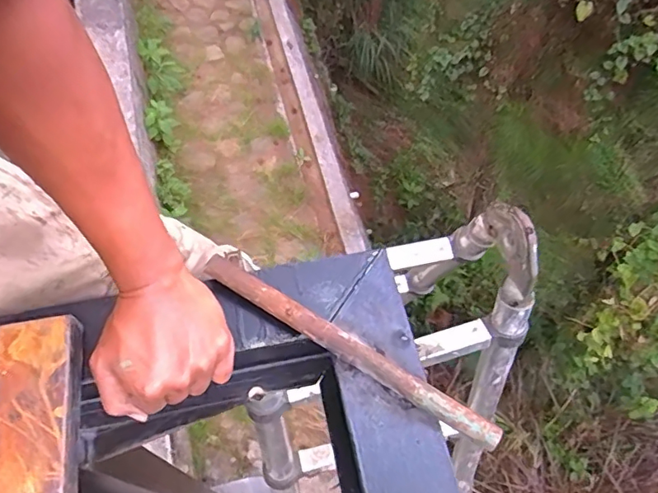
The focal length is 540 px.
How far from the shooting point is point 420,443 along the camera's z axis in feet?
1.42

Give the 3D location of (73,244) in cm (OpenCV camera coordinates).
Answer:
(-28.1, -0.2, 59.0)

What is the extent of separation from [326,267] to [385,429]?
0.16 m

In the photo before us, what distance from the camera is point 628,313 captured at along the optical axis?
2.18 meters

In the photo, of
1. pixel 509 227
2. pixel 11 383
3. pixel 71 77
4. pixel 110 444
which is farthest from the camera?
pixel 509 227

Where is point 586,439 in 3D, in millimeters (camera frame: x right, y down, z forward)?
(1201, 897, 2494)

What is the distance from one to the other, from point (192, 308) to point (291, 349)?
0.604 feet

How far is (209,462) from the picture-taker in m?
2.69

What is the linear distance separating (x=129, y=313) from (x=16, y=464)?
129 mm

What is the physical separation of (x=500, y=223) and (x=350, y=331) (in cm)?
40.8

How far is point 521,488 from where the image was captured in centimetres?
207.8

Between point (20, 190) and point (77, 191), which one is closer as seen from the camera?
point (77, 191)

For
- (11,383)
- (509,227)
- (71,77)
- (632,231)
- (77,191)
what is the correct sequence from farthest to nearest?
(632,231) > (509,227) > (11,383) > (77,191) > (71,77)

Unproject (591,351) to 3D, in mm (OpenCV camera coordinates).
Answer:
(1287, 515, 2623)

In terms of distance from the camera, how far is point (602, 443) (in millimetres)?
2459

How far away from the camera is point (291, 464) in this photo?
0.97 metres

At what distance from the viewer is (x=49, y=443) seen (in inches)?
15.42

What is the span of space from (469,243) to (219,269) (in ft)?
1.78

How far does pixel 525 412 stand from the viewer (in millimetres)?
2540

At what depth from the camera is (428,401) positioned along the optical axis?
431 mm

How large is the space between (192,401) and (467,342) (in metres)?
0.45

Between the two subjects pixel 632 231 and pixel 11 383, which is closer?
pixel 11 383

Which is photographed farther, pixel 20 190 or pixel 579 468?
pixel 579 468
